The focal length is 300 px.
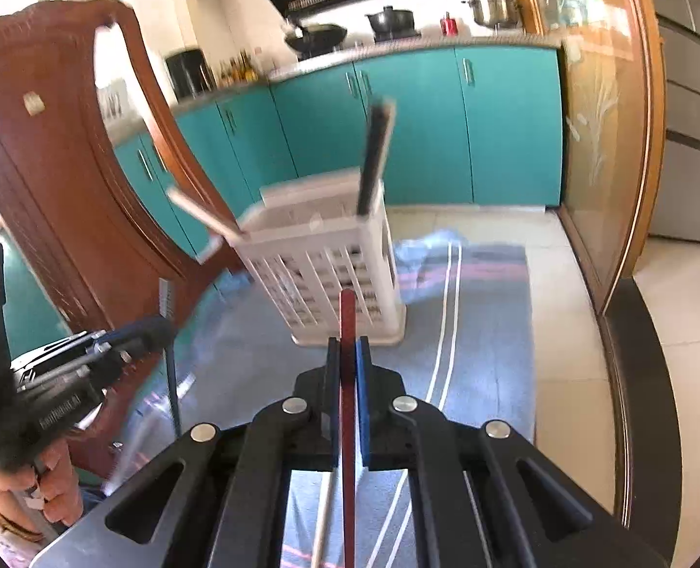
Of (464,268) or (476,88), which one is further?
(476,88)

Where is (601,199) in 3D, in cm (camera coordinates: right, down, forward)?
(78.7, -25.3, 65.9)

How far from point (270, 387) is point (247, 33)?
2049 mm

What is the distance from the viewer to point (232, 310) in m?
0.402

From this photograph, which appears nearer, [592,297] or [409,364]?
[409,364]

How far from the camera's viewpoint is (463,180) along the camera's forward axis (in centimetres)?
118.6

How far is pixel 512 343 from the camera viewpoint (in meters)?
0.256

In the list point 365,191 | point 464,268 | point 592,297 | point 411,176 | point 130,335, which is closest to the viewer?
point 130,335

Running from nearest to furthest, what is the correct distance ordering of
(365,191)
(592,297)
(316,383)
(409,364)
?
(316,383)
(365,191)
(409,364)
(592,297)

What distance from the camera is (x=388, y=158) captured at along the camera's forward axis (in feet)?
4.047

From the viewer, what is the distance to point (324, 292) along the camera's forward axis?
0.287m

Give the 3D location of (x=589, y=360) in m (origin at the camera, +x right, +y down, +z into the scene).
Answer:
(0.673, 0.225, 0.626)

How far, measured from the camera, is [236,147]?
3.364ft

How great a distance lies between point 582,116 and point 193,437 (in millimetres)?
1215

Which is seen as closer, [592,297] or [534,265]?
[592,297]

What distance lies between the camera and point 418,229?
1.251 meters

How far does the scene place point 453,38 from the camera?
0.784m

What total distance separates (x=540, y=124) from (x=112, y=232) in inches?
52.65

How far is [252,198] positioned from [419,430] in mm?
1217

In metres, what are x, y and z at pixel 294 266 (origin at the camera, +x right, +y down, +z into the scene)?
(-0.050, -0.015, 0.269)

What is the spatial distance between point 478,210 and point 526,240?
29.8 centimetres

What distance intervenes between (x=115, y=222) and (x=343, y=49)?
150.5 centimetres

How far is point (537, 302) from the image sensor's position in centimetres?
82.8
